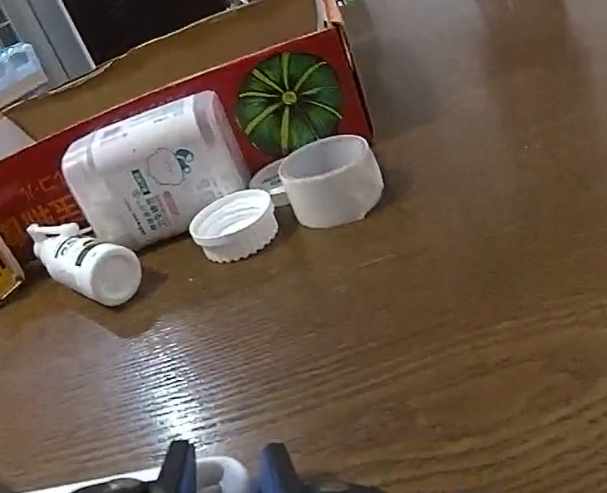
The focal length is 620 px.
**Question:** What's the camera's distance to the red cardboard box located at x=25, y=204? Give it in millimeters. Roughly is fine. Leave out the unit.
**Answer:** 343

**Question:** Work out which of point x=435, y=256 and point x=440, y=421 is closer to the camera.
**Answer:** point x=440, y=421

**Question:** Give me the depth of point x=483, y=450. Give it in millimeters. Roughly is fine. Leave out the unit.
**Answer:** 152

